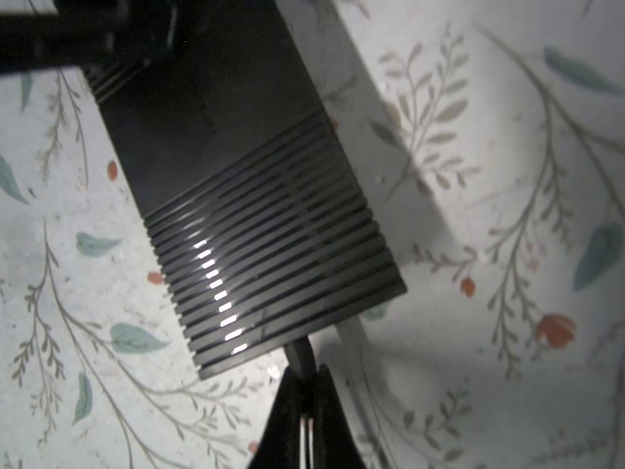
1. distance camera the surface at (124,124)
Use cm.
Approx. 8.3 centimetres.
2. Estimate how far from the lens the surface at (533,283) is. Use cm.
Approx. 9.1 centimetres.
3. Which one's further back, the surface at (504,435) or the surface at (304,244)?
The surface at (504,435).
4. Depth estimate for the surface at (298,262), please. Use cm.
Approx. 7.3 centimetres.
